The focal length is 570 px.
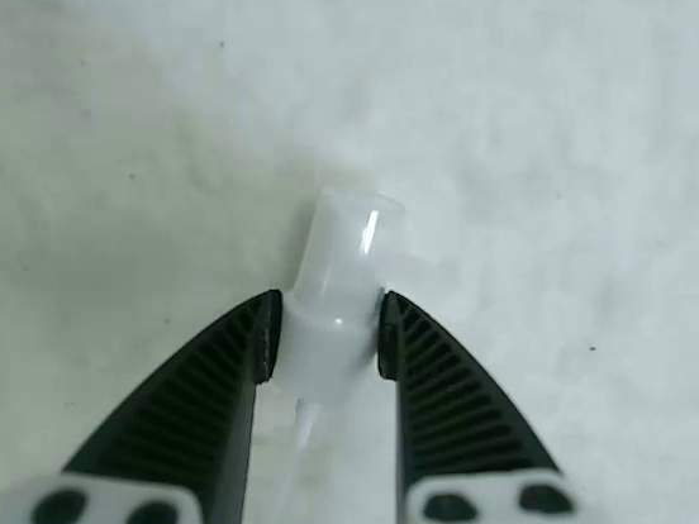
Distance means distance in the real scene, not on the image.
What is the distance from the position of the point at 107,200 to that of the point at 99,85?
0.03 m

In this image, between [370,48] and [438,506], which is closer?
[438,506]

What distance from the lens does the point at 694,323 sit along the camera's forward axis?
0.14 meters

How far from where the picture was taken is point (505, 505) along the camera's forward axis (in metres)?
0.08

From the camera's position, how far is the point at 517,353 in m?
0.14

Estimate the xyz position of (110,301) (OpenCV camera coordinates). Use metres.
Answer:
(-0.059, 0.010, 0.142)

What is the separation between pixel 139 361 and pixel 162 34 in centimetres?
7.9

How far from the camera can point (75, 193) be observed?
0.13 meters

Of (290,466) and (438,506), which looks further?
(290,466)

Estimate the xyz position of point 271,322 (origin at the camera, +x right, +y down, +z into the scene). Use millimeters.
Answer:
(-17, 13, 127)

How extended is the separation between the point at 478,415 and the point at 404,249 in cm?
4.9

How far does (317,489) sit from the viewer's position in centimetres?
15.8

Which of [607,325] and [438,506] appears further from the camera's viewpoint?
[607,325]

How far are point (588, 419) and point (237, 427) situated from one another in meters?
0.10

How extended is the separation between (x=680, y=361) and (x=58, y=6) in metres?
0.17

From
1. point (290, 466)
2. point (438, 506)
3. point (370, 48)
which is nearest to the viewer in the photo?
point (438, 506)

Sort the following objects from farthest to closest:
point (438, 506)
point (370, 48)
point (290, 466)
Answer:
point (290, 466) > point (370, 48) > point (438, 506)

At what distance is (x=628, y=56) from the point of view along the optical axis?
0.396ft

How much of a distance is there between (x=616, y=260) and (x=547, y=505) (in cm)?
7.6

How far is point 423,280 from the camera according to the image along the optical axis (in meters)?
0.14

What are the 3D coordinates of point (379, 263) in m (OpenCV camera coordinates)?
(0.007, 0.000, 0.132)

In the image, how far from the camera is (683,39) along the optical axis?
0.12 m

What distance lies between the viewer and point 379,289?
13.4cm
